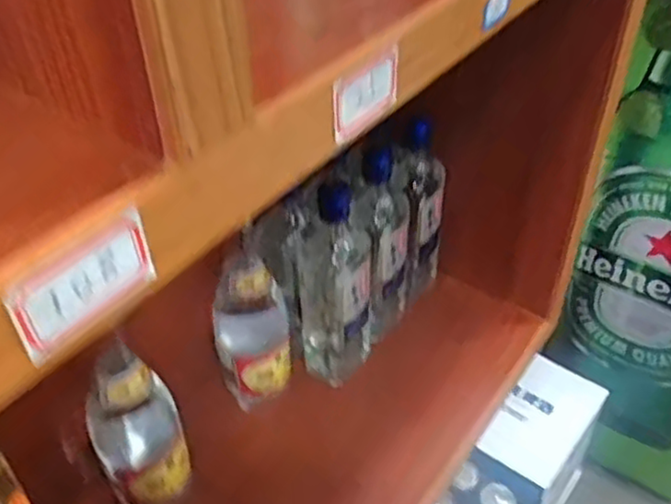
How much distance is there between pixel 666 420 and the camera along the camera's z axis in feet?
5.049

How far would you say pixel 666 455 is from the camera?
1.590 m

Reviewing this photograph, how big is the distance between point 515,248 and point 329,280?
329mm

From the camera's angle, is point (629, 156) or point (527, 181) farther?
point (629, 156)

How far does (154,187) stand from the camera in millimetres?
201

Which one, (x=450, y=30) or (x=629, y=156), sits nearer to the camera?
(x=450, y=30)

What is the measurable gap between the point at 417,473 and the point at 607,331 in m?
0.866

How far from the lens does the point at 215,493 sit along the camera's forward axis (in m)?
0.690

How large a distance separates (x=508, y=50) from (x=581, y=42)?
0.251 ft

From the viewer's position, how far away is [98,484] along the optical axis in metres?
0.635

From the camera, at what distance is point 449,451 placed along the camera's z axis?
81.7cm

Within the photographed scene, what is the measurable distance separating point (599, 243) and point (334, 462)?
867mm

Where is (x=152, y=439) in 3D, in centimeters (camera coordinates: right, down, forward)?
(-15.4, 15.8, 58.5)

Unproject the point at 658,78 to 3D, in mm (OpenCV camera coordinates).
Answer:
(544, -292, 1152)

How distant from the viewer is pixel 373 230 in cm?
69.6

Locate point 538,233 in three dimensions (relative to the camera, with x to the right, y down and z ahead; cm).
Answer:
(25.9, -2.3, 87.4)

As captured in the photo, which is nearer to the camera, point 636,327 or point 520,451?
point 520,451

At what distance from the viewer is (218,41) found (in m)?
0.197

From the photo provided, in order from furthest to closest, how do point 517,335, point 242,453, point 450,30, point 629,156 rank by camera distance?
point 629,156 > point 517,335 > point 242,453 > point 450,30

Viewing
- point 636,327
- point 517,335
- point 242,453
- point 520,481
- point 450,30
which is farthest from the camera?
point 636,327

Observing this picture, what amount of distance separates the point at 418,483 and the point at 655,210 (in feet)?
2.555

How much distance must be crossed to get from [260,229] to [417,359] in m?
0.267

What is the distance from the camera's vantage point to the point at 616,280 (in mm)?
1418
